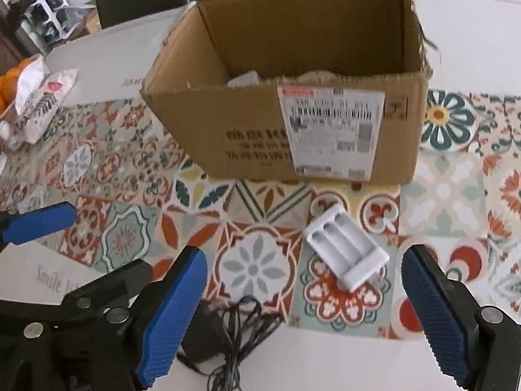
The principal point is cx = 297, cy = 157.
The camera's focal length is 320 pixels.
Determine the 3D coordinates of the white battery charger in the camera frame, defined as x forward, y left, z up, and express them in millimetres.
(293, -40, -77)

